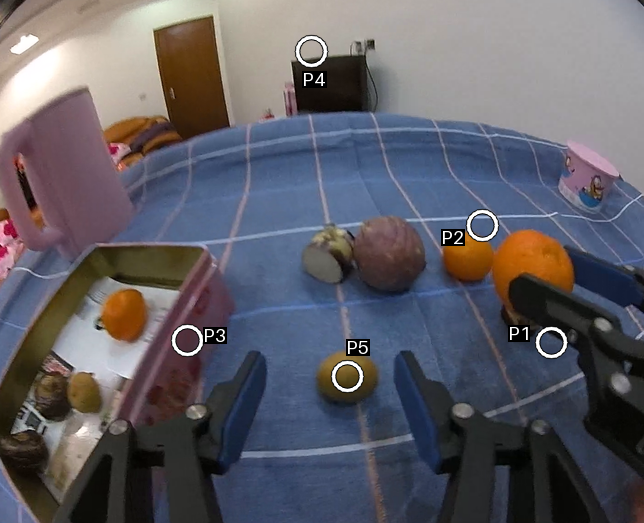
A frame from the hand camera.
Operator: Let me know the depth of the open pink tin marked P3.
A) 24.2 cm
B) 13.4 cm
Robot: B
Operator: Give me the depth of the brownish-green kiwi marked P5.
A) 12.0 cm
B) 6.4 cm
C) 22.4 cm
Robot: A
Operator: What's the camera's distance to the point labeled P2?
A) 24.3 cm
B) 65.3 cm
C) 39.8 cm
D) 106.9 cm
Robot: A
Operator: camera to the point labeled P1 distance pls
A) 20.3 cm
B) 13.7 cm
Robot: B
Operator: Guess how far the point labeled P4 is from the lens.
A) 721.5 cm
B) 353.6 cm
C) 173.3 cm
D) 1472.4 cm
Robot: C
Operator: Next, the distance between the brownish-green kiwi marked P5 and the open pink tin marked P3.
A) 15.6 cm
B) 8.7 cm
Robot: B
